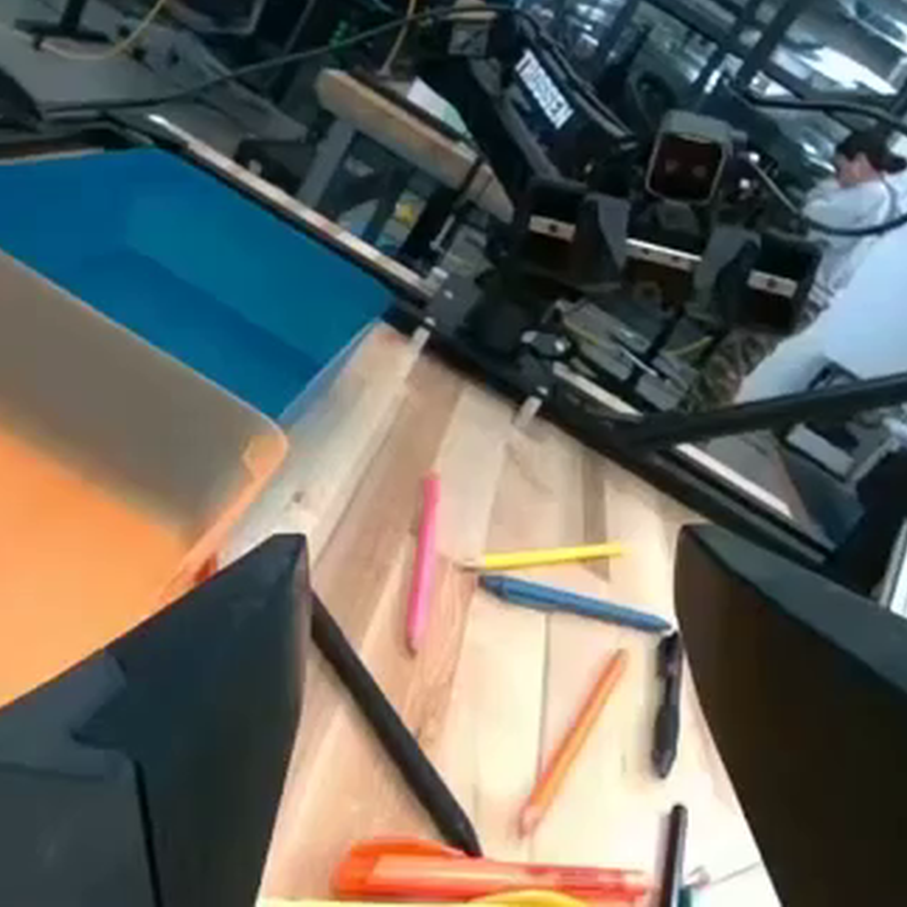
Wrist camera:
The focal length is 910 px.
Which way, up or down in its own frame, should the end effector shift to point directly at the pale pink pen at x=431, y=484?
Move down.
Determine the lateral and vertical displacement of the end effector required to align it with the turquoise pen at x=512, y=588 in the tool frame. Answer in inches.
It's 1.7 inches right and 7.5 inches down.
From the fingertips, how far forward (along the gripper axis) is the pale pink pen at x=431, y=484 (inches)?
14.9 inches from the fingertips.
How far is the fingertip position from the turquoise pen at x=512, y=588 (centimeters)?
Around 36.8 centimeters to the turquoise pen at x=512, y=588.
